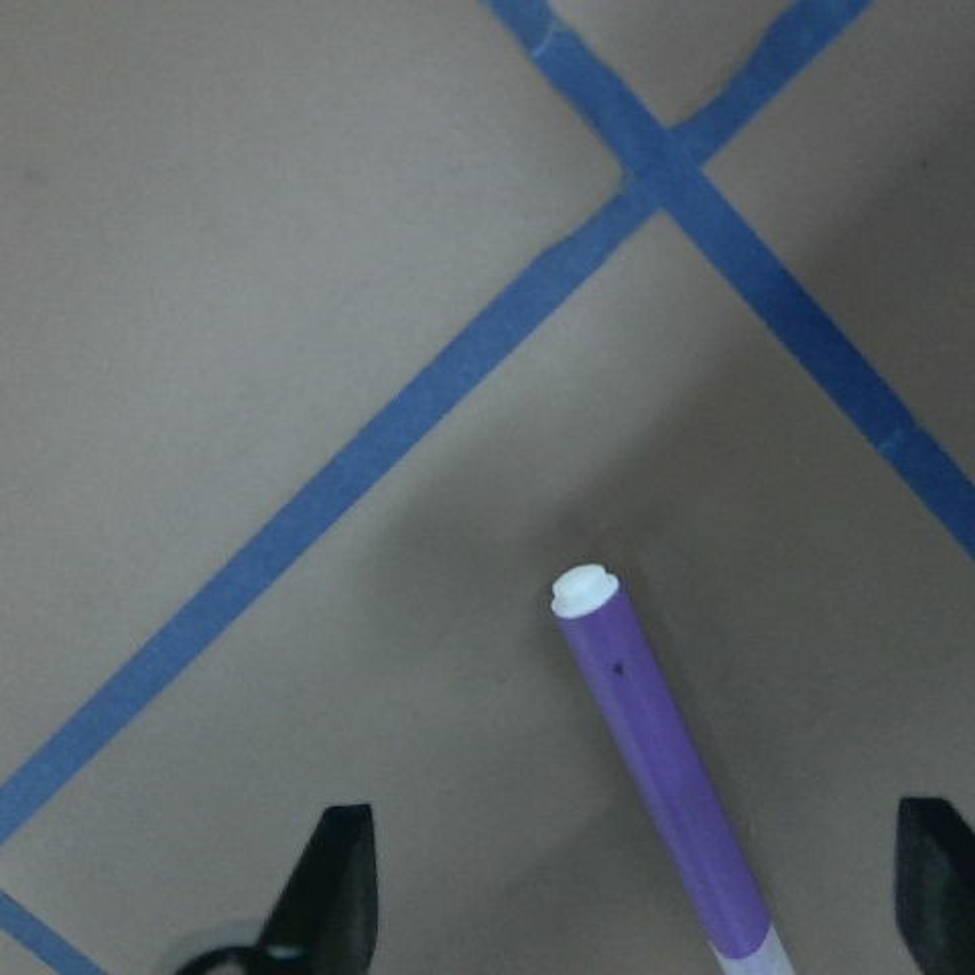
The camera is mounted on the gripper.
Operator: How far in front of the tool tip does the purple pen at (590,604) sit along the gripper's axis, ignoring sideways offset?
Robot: roughly 1.4 in
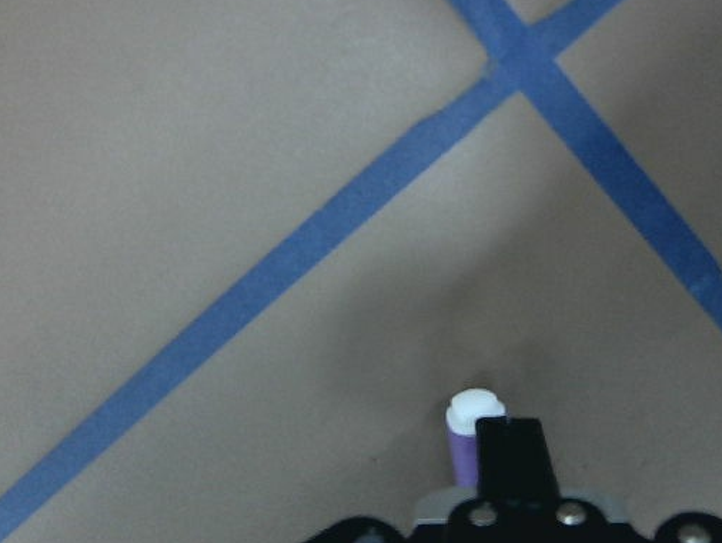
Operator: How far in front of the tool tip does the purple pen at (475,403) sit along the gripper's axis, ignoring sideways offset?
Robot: roughly 0.5 in
